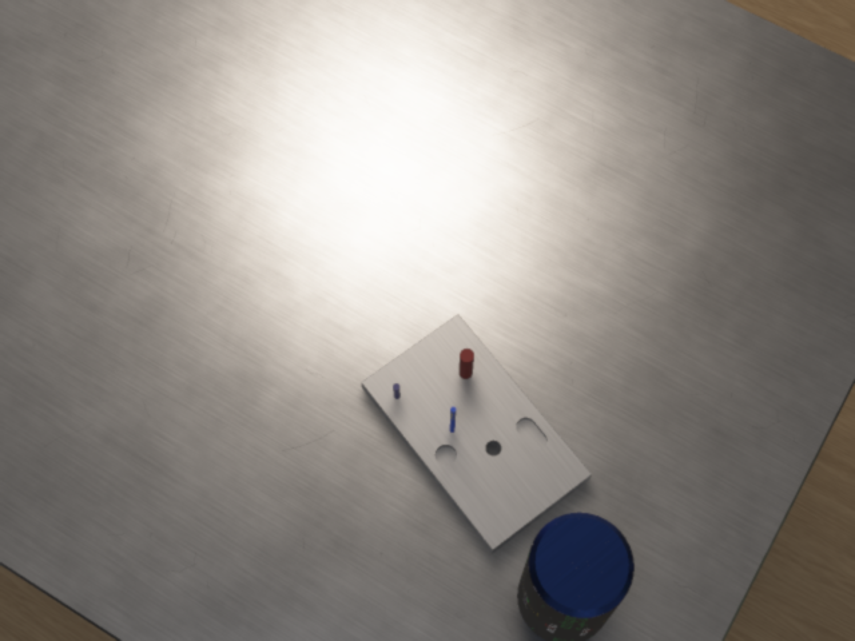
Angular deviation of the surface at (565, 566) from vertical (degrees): 90
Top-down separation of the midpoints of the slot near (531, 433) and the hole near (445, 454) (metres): 0.06
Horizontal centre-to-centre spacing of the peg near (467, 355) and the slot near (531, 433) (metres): 0.07
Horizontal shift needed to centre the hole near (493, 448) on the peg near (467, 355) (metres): 0.06
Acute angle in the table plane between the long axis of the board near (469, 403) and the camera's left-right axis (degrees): 53
